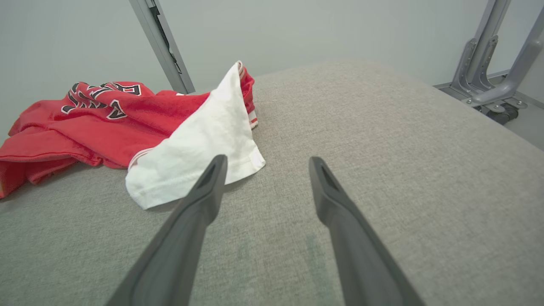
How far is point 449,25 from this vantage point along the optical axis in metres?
0.633

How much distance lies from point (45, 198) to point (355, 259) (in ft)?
1.008

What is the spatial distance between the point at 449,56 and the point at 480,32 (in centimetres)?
10.4

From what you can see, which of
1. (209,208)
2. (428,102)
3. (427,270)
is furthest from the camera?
(428,102)

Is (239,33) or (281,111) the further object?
(239,33)

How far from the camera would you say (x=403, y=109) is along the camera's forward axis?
0.797ft

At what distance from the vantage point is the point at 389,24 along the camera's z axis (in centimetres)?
61.7

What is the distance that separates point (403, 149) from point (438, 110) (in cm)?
9.3

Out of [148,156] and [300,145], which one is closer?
[148,156]

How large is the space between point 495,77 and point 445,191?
94.8 centimetres

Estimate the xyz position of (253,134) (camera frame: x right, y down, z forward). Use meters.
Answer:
(-0.020, -0.019, 0.239)

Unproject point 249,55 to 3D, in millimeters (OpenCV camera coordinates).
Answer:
(-63, -286, 622)

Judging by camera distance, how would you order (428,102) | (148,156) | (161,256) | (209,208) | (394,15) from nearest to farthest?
(161,256), (209,208), (148,156), (428,102), (394,15)

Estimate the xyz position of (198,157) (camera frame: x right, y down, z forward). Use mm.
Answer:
(-60, 6, 173)

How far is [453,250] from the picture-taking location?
0.130 m

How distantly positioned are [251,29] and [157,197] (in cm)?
56.2

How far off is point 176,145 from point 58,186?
17.1 cm

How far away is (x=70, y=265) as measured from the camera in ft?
0.498

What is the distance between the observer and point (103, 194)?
0.660 ft

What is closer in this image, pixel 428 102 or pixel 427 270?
pixel 427 270

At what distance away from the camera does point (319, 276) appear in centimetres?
13.0

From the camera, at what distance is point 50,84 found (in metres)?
0.571

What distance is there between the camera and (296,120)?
24.9 cm
